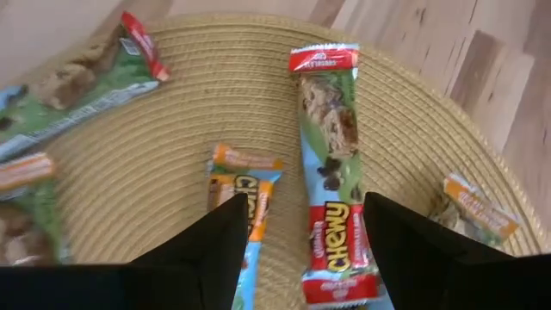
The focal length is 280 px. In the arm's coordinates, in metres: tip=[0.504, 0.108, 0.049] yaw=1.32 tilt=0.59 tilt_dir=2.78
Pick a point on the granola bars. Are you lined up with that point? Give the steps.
Granola bars: pixel (331, 172)
Going straight down, the gripper lands at: (291, 208)
Gap right in the picture ≈ 0.019 m
Gap up in the picture ≈ 0.017 m
Picture right, in the arm's axes = (cos(yaw), sin(yaw)) = (cos(1.32), sin(1.32)) = (0.248, 0.969)
Picture up, in the arm's axes = (-sin(yaw), cos(yaw)) = (-0.969, 0.248)
Move = gap right * picture right + gap up * picture up = 0.019 * (0.248, 0.969) + 0.017 * (-0.969, 0.248) = (-0.012, 0.023) m
Goal = tip + move = (0.504, 0.108) + (-0.012, 0.023) = (0.492, 0.131) m
Distance to move = sqrt((-0.012)^2 + 0.023^2) = 0.026 m
Lined up (within 0.02 m)? 0.026 >= 0.02, so no
